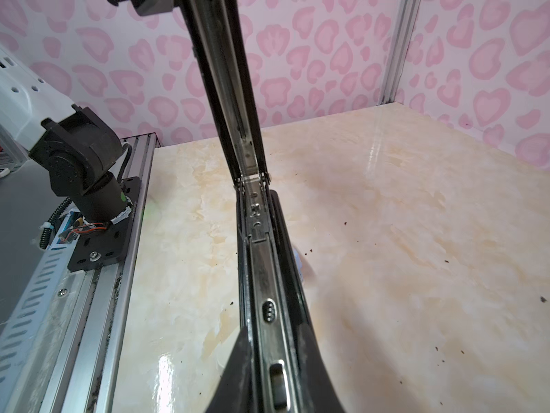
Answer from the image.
What is the distance between the camera and point (210, 366) (inches)? Spell it out. Answer: nine inches
Please tell me the depth of point (116, 111) as seen from the camera. Give it in inches. Spell it out. Answer: twenty-three inches
Given 10 inches, is point (337, 40) nearer the camera than that? (Y/N) Answer: N
Could you figure out which of point (373, 393) and point (286, 384) is farther away? Answer: point (373, 393)
What's the distance to point (442, 88) from the camera position (inches)? Spell it out. Answer: twenty-four inches
Estimate how far from the lens point (12, 98) is. Give it in inches. Spell it out. Answer: ten inches
Point (12, 98) to point (442, 88), how far (inches)? Spell it out. Answer: thirty-two inches
